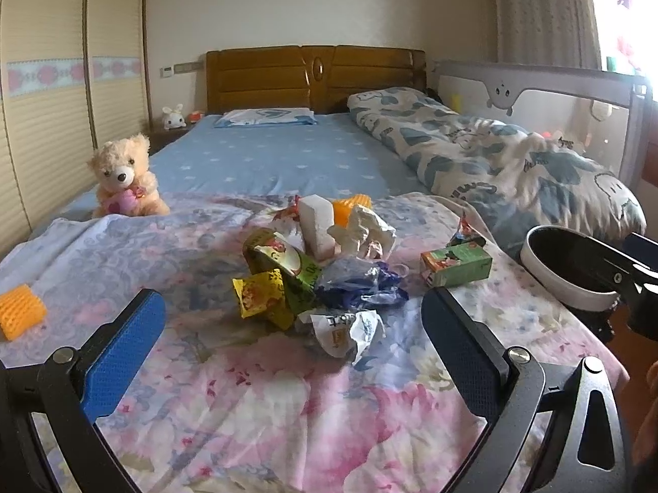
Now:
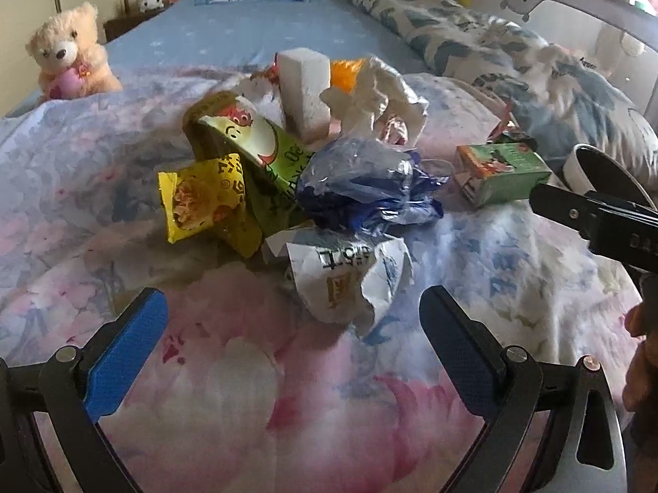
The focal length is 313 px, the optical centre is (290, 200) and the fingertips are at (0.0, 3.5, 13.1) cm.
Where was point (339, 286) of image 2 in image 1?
[339, 335]
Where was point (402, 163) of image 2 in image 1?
[372, 269]
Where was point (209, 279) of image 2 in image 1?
[262, 341]
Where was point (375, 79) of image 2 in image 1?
[359, 219]
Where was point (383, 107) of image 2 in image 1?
[365, 236]
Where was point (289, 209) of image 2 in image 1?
[310, 301]
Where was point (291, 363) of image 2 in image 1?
[314, 381]
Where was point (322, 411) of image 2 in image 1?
[333, 405]
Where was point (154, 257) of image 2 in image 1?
[223, 330]
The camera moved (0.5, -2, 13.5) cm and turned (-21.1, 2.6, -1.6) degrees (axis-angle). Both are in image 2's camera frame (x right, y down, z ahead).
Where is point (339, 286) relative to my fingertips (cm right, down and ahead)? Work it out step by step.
Same point in image 1: (339, 335)
Lens distortion: too large to triangulate
Estimated depth ≈ 13.8 cm
Right of the camera = (x − centre x) × depth ÷ focal length = (339 − 290) × 13.8 ÷ 313 = 2.2 cm
Down from the camera = (y − centre y) × depth ÷ focal length = (286 − 200) × 13.8 ÷ 313 = 3.8 cm
Offset = (right, down, depth) − fingertips = (2.2, 3.8, 13.8) − (0.0, 3.5, 13.1) = (2.2, 0.3, 0.7) cm
Between the fingers? maybe
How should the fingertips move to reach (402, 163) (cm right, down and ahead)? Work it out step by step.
Same point in image 1: (372, 269)
Lens distortion: small
Without the rotation = (372, 269) rotated by (21.1, -2.6, 1.6) degrees = (356, 154)
Disparity in x = 356 − 402 = -46 px
Pixels from centre = 356 − 290 = 66 px
Depth = (focal length × move right − pixels from centre × move ahead) ÷ disparity = (313 × 0.5 − 66 × 13.5) ÷ (-46) = (156.5 − 891) ÷ (-46) = -734.5 ÷ (-46) = 16.0 cm
Right of the camera ≈ 6.0 cm
Down from the camera ≈ -2.0 cm
Offset = (right, down, depth) − fingertips = (6.0, -2.0, 16.0) − (0.0, 3.5, 13.1) = (6.0, -5.5, 2.9) cm
Between the fingers? no
